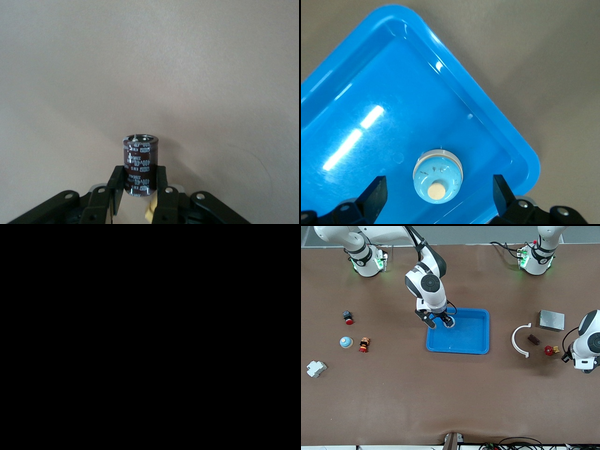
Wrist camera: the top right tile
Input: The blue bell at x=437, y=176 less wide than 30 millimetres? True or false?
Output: False.
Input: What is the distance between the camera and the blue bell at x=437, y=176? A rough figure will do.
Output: 207 millimetres.
